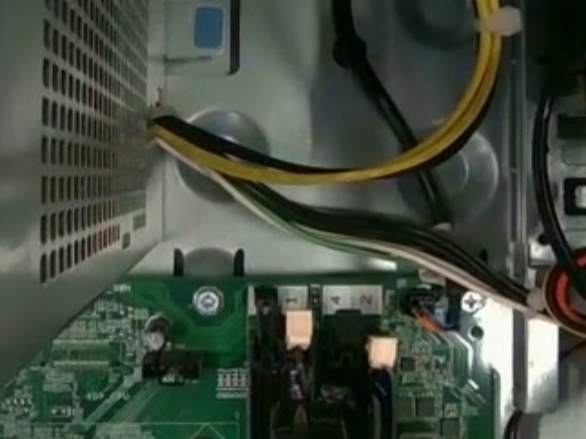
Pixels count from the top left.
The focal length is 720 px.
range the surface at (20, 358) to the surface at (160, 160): 13.1cm.
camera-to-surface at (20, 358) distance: 6.9cm.
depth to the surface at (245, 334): 20.2cm.
